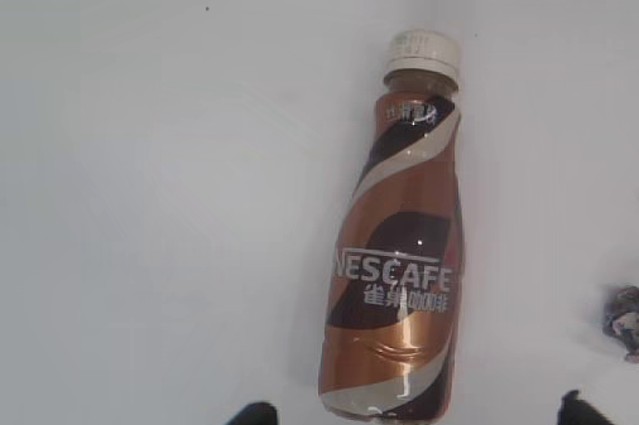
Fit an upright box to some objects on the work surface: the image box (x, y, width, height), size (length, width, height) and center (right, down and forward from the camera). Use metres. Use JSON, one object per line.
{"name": "brown coffee bottle", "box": [320, 30, 143, 395], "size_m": [0.160, 0.053, 0.058], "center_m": [0.036, 0.006, 0.272]}

